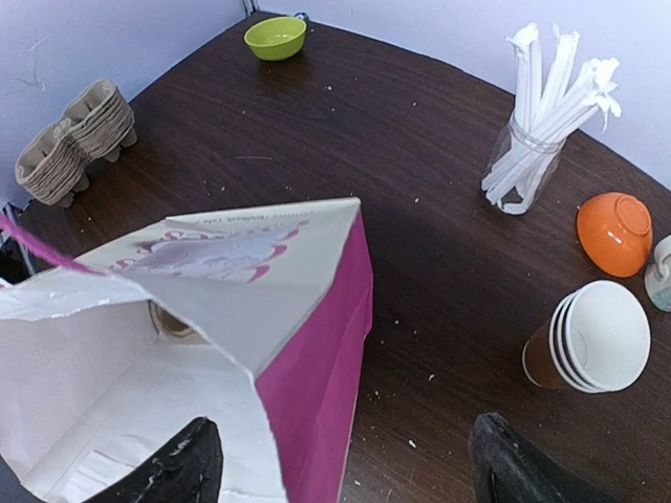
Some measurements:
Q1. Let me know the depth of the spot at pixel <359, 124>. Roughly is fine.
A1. Approximately 19 in.

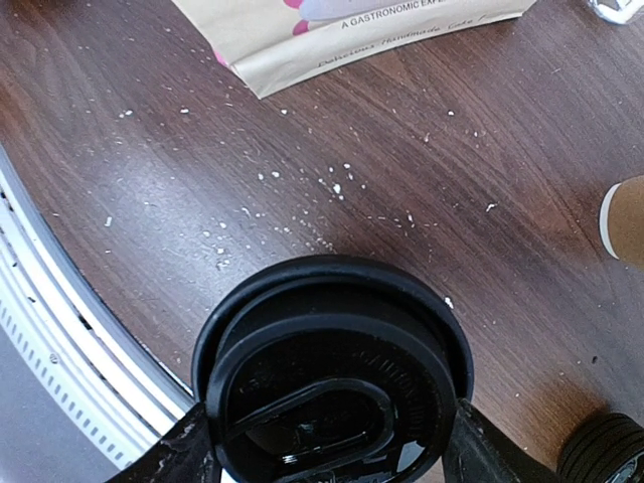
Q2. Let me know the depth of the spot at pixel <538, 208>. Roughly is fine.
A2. Approximately 8 in.

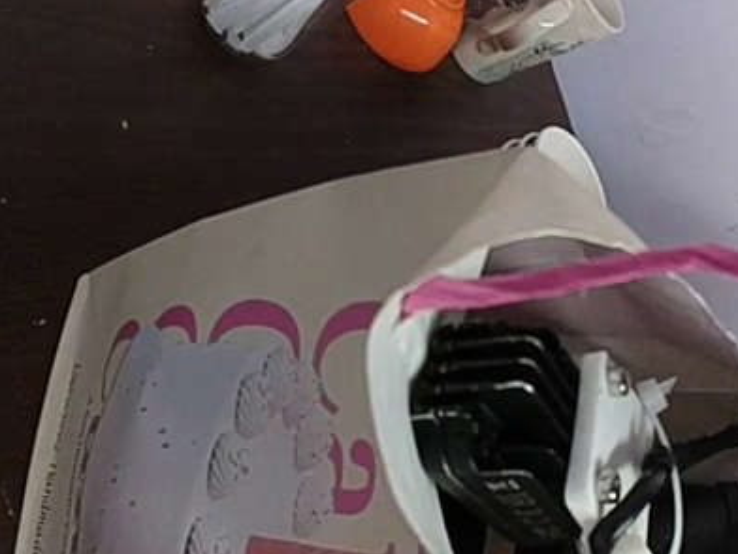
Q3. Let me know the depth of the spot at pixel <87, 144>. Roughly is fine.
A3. Approximately 12 in.

